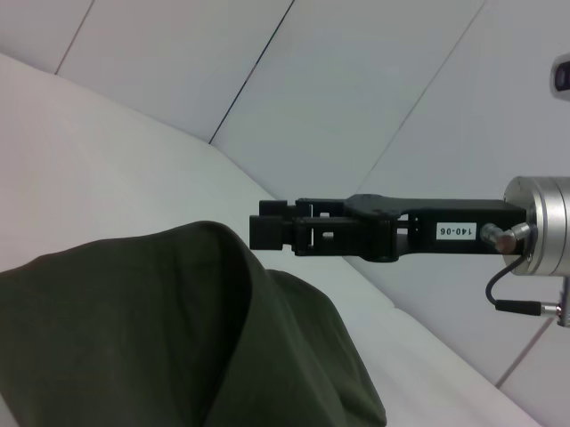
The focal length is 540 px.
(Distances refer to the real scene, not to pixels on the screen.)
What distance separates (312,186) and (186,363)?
793 mm

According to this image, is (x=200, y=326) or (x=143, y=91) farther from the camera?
(x=143, y=91)

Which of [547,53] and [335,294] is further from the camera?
[547,53]

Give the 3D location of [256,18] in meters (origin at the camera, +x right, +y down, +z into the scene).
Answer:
(-0.046, -0.416, 1.138)

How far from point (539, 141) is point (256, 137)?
0.566 meters

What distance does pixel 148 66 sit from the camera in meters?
1.037

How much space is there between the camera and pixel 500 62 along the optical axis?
901mm

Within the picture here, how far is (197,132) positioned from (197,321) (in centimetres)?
94.1

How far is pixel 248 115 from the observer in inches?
47.29

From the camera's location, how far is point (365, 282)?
91.5 cm

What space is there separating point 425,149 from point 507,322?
317 millimetres

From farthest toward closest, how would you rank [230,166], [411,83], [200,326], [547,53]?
[230,166]
[411,83]
[547,53]
[200,326]

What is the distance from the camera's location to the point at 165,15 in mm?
1003

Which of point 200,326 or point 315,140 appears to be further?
point 315,140

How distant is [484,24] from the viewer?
0.930m

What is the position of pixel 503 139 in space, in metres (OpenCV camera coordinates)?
(0.358, -0.125, 0.873)

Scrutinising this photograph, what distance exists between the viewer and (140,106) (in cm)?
107.0

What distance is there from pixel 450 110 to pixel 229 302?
0.744 metres

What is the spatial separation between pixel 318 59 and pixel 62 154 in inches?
25.98

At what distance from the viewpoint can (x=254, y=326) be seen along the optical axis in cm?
27.2

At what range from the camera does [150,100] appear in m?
1.079

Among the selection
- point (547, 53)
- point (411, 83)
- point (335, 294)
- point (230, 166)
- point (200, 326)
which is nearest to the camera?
point (200, 326)

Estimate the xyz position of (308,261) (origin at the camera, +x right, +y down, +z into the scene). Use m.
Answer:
(0.044, 0.067, 0.812)
